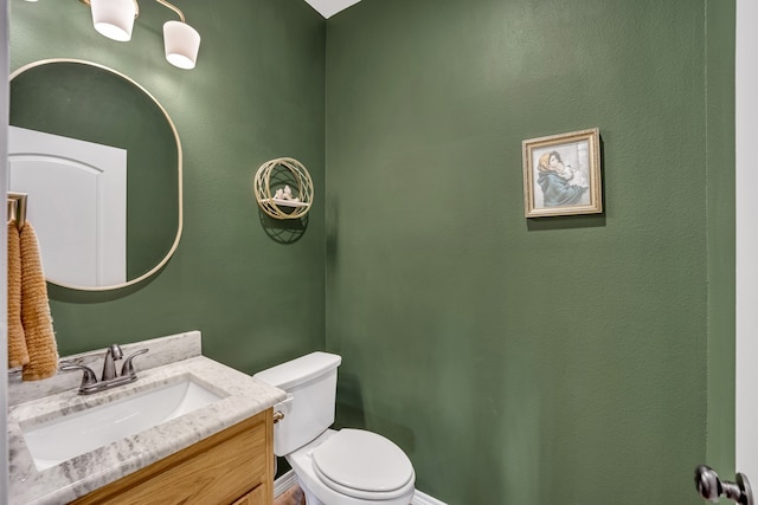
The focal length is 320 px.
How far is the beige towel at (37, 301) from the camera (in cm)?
57.4
